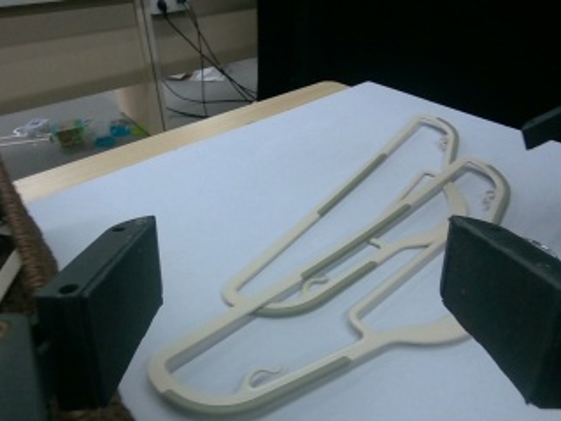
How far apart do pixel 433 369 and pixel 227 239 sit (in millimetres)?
203

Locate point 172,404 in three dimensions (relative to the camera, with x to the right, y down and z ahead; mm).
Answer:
(-68, 123, 238)

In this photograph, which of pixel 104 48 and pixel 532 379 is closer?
pixel 532 379

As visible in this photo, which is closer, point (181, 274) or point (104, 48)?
point (181, 274)

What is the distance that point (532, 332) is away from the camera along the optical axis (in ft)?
0.234

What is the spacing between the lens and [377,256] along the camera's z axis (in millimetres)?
338

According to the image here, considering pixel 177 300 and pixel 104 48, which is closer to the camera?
pixel 177 300

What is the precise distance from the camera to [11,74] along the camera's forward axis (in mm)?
1386

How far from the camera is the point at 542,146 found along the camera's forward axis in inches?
19.28

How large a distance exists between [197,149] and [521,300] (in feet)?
1.540

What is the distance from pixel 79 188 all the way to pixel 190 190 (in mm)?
132

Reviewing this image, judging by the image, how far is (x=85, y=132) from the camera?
2.060 metres

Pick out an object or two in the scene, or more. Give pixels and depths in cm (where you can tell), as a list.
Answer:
- basket wall (13, 218): 21.0 cm
- hangers (356, 237)

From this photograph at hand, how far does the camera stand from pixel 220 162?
1.571 feet

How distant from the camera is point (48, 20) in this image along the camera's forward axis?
1.358 meters

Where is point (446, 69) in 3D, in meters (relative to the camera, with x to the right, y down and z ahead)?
(0.453, -0.387, 1.049)

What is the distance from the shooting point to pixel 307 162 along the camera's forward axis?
0.475 metres

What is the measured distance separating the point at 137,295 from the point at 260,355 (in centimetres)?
20.0
